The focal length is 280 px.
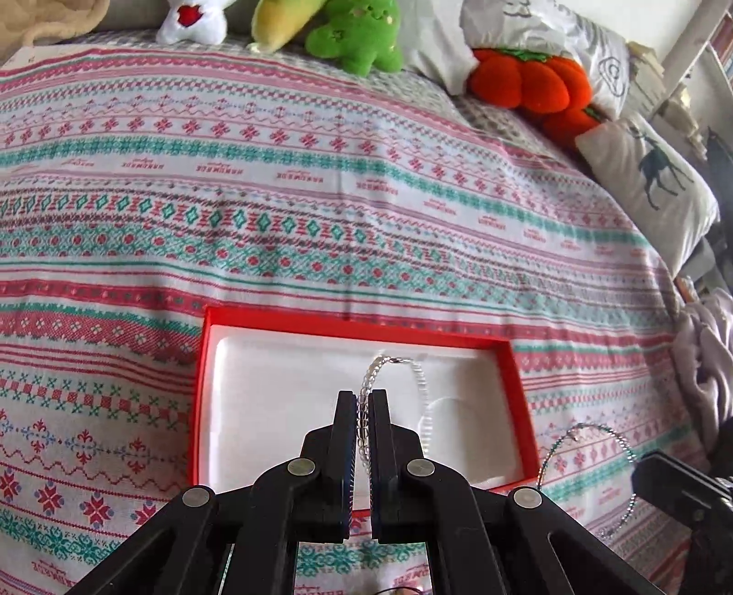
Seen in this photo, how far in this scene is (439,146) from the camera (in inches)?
13.97

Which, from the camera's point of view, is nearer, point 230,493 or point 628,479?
point 230,493

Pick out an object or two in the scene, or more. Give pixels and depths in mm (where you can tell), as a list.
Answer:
- clear beaded bracelet (420, 370)
- red box (209, 367): 143 mm

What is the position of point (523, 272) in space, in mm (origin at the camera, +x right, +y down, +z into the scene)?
(173, -39, 341)

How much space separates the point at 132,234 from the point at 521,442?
27.9 centimetres

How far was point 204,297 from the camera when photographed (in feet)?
0.627

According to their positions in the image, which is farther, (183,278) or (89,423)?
(183,278)

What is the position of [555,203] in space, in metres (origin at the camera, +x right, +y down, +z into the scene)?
(0.269, -0.149, 0.411)

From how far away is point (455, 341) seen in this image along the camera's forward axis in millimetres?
196

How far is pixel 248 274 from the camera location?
0.693ft

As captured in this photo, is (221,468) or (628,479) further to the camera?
(628,479)

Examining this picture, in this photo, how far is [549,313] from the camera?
0.316m

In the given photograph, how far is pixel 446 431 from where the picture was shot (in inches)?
7.02

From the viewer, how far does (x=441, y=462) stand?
16.8 cm

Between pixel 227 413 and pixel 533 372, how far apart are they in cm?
25.2

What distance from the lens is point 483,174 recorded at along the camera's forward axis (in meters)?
0.369

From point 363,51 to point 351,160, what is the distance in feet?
0.948

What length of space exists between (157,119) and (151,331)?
218 mm
